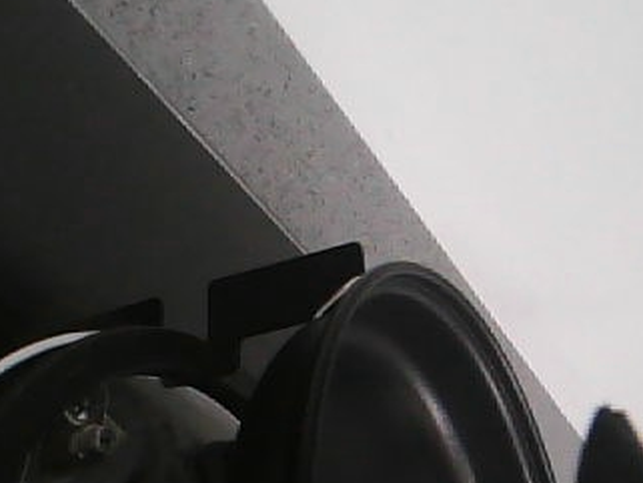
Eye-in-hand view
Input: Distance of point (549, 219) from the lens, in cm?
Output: Point (549, 219) sits about 50.1 cm away.
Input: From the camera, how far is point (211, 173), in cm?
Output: Looks like 34.2 cm.
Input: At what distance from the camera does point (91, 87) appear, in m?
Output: Close to 0.296 m.
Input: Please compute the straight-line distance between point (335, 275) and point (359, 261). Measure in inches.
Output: About 0.3 in, straight-line.
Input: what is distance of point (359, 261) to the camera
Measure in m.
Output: It's roughly 0.267 m from the lens.
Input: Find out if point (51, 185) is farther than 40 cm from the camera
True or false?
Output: False
